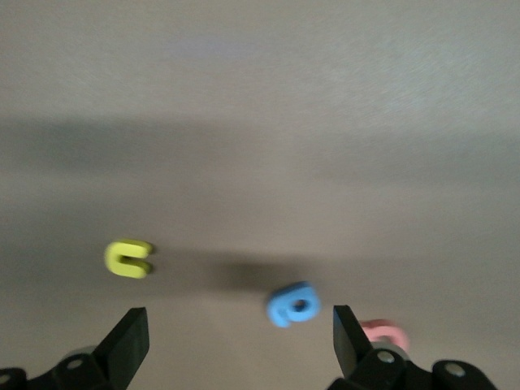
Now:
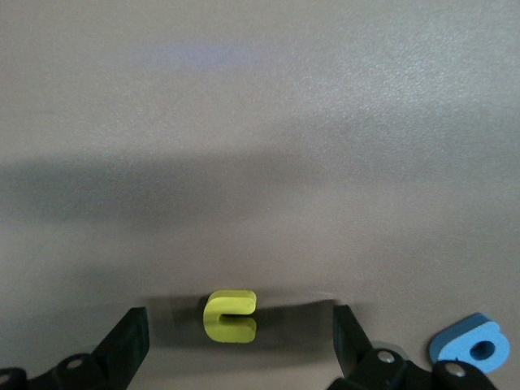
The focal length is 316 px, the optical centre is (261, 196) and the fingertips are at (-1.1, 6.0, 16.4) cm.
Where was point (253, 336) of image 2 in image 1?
[145, 274]
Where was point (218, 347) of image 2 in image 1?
[118, 278]
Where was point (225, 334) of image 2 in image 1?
[122, 270]
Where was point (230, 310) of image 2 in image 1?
[126, 253]
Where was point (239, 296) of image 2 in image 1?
[135, 245]
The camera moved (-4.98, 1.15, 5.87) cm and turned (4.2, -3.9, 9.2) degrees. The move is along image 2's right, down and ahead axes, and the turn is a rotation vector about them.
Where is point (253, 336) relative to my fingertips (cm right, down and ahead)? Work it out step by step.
Same point in image 1: (145, 274)
Lens distortion: small
Corrected for the turn = (145, 274) rotated by (-4.2, 3.9, -9.2) degrees = (182, 313)
Parallax in x = 182 - 253 = -71 px
Pixels from centre = 182 - 261 = -79 px
Depth = (focal length * move right - pixels from centre * move ahead) / parallax = (316 * (-4.98) - (-79) * 5.87) / (-71) = (-1573.68 - (-463.73)) / (-71) = -1109.95 / (-71) = 15.6 cm
Right of the camera = (x - centre x) * depth / focal length = (253 - 261) * 15.6 / 316 = -0.4 cm
Down from the camera = (y - centre y) * depth / focal length = (336 - 196) * 15.6 / 316 = 6.9 cm
Offset = (right, down, depth) - fingertips = (-0.4, 6.9, 15.6) - (-1.1, 6.0, 16.4) = (0.7, 0.9, -0.8) cm
Between the fingers? yes
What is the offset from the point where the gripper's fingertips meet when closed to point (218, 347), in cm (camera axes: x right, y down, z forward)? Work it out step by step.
Same point in image 1: (118, 278)
Lens distortion: small
Corrected for the turn = (118, 278) rotated by (-4.2, 3.9, -9.2) degrees = (157, 321)
Parallax in x = 157 - 218 = -61 px
Pixels from centre = 157 - 261 = -104 px
Depth = (focal length * move right - pixels from centre * move ahead) / parallax = (316 * (-4.98) - (-104) * 5.87) / (-61) = (-1573.68 - (-610.48)) / (-61) = -963.2 / (-61) = 15.8 cm
Right of the camera = (x - centre x) * depth / focal length = (218 - 261) * 15.8 / 316 = -2.1 cm
Down from the camera = (y - centre y) * depth / focal length = (347 - 196) * 15.8 / 316 = 7.6 cm
Offset = (right, down, depth) - fingertips = (-2.1, 7.6, 15.8) - (-1.1, 6.0, 16.4) = (-1.0, 1.6, -0.6) cm
Between the fingers? maybe
